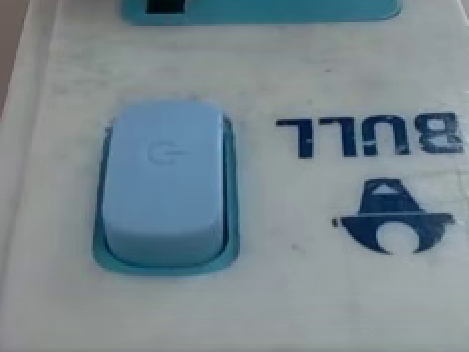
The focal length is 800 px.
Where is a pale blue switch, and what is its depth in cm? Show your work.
Position in the image: (168, 186)
Edge pixels: (101, 184), (226, 184)
Apparent span = 226 − 101 = 125 px
Actual span ≈ 1.1 cm
Distance from the camera = focal length × actual span ÷ apparent span = 800 × 1.1 ÷ 125 = 7.0 cm
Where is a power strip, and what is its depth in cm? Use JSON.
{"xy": [339, 143], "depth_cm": 7.9}
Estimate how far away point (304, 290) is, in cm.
6.7
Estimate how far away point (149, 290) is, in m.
0.07
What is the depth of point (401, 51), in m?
0.09
